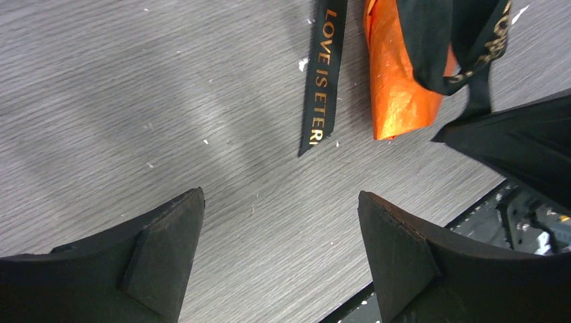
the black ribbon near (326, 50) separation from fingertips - 4.4 in
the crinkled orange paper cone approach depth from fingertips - 2.5 in
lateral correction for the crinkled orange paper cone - Right
